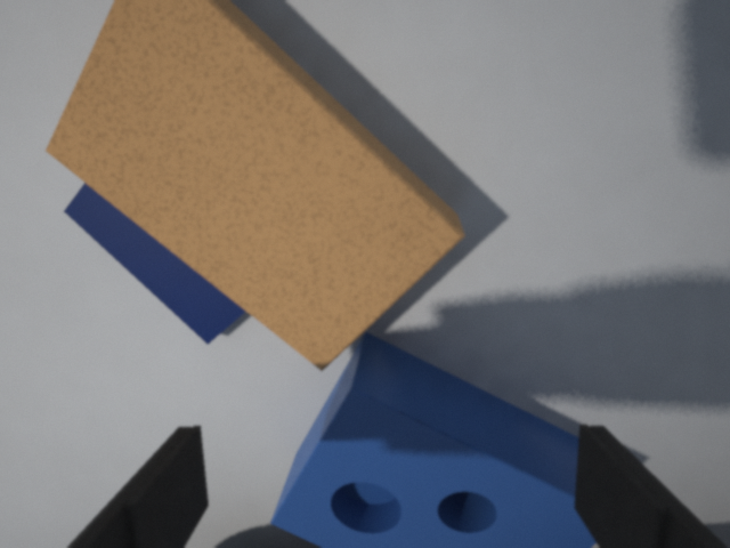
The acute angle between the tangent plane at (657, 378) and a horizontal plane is 0°.
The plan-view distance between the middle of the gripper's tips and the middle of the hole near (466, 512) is 1.9 in.
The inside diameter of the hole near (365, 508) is 1.0 in.
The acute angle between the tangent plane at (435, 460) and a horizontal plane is 0°.
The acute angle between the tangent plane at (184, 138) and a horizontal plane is 0°.
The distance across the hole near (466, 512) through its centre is 0.8 in.
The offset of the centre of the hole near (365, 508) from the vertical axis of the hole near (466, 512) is 1.4 in.
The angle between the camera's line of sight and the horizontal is 67°.
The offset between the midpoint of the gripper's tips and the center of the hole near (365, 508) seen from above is 1.8 in.
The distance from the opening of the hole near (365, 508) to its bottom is 0.5 in.
